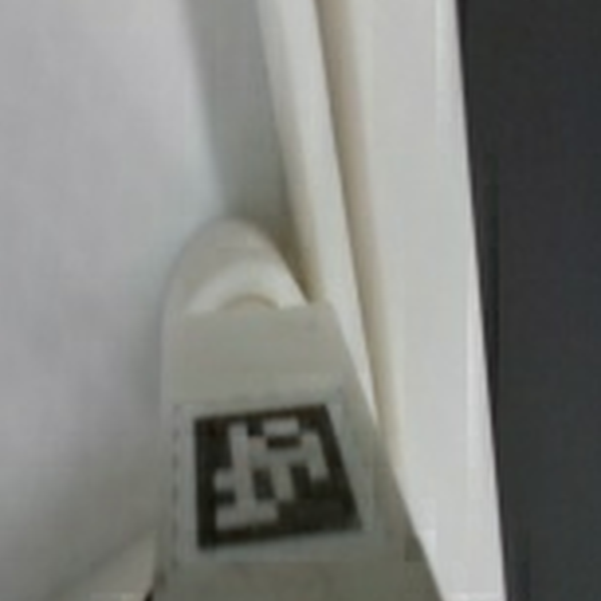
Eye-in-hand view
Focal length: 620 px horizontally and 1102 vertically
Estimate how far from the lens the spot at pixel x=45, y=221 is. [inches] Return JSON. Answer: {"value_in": 5.3}
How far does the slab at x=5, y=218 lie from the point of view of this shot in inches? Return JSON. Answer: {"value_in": 5.3}
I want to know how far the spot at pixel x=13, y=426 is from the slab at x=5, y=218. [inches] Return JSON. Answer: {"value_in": 1.1}
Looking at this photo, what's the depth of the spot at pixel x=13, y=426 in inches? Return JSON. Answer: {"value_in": 5.5}
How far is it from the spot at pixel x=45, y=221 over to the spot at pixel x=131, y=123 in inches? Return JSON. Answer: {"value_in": 0.9}
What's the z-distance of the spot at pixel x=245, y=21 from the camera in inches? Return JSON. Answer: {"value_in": 5.5}
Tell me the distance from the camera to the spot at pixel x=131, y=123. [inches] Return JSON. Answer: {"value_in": 5.4}
